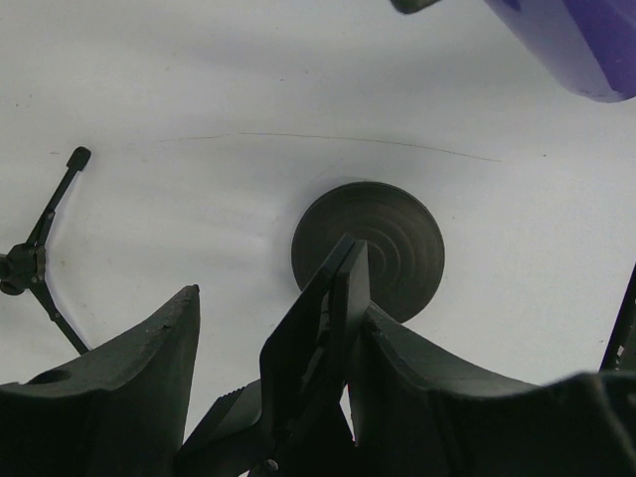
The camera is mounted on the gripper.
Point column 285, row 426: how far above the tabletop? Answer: 0.237 m
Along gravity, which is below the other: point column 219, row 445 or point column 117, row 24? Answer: Point column 117, row 24
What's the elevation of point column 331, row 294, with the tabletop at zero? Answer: 0.233 m
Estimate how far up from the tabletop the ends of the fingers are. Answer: 0.186 m
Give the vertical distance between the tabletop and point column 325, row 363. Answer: 0.235 m
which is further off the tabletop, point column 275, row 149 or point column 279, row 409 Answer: Point column 279, row 409
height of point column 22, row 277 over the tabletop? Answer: 0.036 m
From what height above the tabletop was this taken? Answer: 0.322 m
